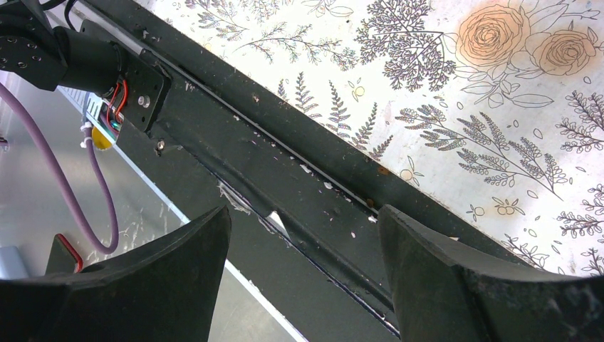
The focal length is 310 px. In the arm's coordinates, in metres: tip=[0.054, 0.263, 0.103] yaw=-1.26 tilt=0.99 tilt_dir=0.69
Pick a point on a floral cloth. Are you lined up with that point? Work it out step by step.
Floral cloth: pixel (454, 85)
Where the gripper would land if it went straight down: (369, 200)
Offset right in the image ≈ 0.060 m
Offset up in the image ≈ 0.078 m
Image right, in the arm's axes = (cos(yaw), sin(yaw)) = (cos(-1.26), sin(-1.26)) = (0.306, -0.952)
Image up, in the arm's axes = (-sin(yaw), cos(yaw)) = (0.952, 0.306)
Move = offset right × image right + offset up × image up = 0.060 × (0.306, -0.952) + 0.078 × (0.952, 0.306) = (0.093, -0.033) m
New position = tip + move = (0.054, 0.263) + (0.093, -0.033) = (0.147, 0.230) m
Distance to move = √(0.093² + (-0.033)²) = 0.099 m
Lined up (within 0.02 m)? 0.099 ≥ 0.02, so no
